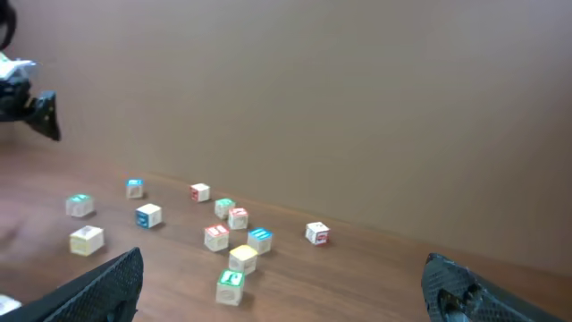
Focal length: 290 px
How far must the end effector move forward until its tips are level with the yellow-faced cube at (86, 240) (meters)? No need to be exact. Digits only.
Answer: 0.25
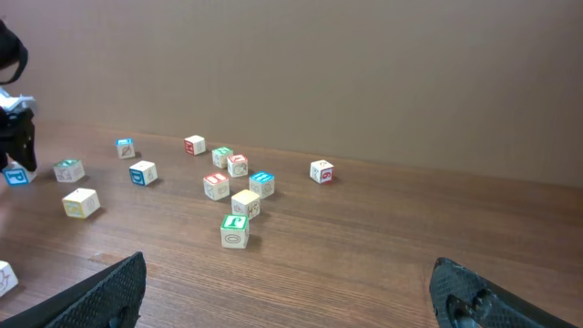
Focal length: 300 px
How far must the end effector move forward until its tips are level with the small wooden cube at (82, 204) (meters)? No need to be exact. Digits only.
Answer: 0.27
